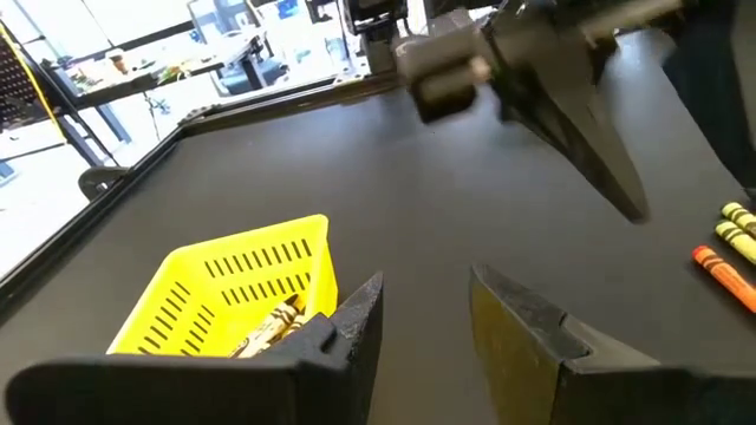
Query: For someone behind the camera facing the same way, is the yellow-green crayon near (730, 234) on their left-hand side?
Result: no
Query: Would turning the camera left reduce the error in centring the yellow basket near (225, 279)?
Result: yes
